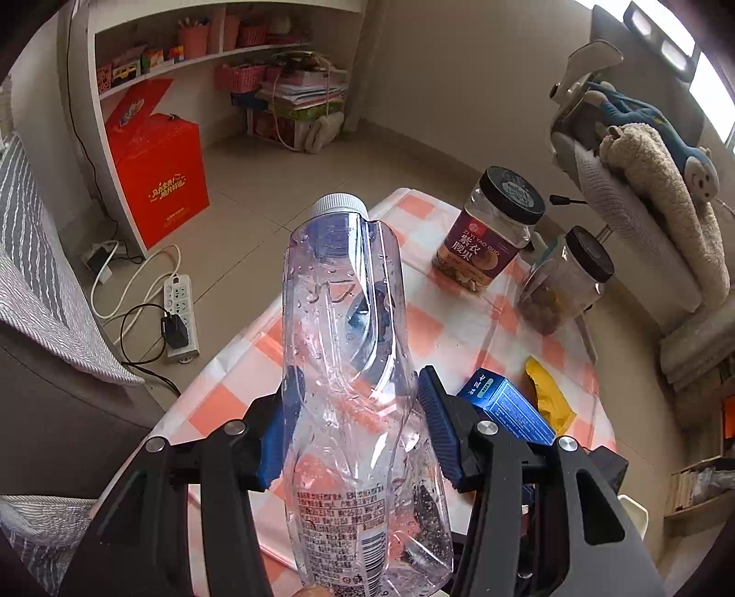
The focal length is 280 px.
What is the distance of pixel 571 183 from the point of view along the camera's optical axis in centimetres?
85.8

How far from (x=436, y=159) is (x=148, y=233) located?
1.158 meters

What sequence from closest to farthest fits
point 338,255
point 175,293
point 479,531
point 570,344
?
1. point 479,531
2. point 338,255
3. point 570,344
4. point 175,293

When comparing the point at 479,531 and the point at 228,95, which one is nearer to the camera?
the point at 479,531

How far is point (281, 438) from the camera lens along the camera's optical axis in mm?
84

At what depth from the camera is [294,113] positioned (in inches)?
34.14

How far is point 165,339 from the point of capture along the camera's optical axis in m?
0.437

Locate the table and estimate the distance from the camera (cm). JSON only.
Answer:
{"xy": [464, 321], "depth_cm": 37.4}

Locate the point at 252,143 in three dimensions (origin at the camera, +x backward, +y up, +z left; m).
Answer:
(-1.021, 0.698, 0.473)

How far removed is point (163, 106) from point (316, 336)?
1.156 meters

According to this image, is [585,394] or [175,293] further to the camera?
[175,293]

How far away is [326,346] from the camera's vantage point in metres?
0.103

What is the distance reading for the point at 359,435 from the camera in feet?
0.283

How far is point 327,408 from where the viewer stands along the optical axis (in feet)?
0.297

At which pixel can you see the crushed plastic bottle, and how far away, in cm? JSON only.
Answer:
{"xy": [347, 349], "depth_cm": 10.2}

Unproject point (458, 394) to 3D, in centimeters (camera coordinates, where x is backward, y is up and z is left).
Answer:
(-29.7, -10.3, -10.9)

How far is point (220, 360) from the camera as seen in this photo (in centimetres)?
27.9

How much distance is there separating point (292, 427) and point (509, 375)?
34.3 cm
